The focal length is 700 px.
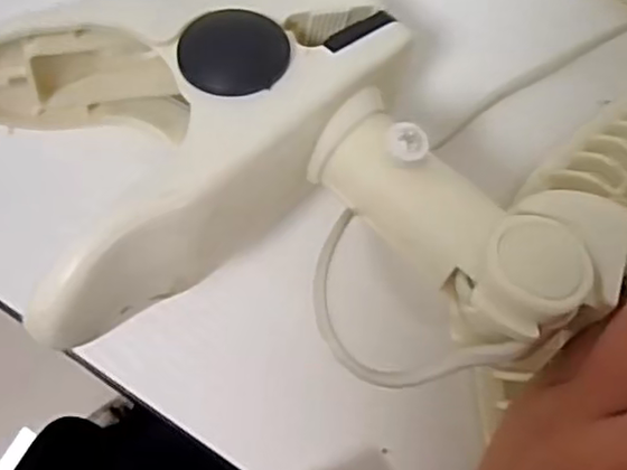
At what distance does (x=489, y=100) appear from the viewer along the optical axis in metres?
0.270

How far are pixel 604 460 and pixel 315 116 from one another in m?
0.110

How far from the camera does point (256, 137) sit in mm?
189

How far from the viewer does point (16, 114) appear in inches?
9.11

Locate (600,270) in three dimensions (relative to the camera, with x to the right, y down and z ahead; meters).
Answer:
(0.076, 0.008, 0.199)

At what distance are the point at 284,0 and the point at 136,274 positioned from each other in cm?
9.6

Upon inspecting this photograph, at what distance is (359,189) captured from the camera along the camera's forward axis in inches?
8.27

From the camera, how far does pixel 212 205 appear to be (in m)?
0.183

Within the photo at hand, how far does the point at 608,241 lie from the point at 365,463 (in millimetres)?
111

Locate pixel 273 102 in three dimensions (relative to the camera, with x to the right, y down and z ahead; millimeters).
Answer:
(-11, -38, 195)

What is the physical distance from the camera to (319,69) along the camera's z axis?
0.203 meters

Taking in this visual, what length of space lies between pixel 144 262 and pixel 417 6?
0.162m

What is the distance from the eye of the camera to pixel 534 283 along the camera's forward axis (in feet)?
0.616

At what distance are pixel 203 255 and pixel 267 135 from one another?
0.126 ft

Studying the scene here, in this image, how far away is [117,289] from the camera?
0.187 m

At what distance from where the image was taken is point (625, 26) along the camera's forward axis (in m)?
0.272

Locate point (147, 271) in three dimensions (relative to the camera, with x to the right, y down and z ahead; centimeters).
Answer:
(-4.4, 0.9, 18.8)
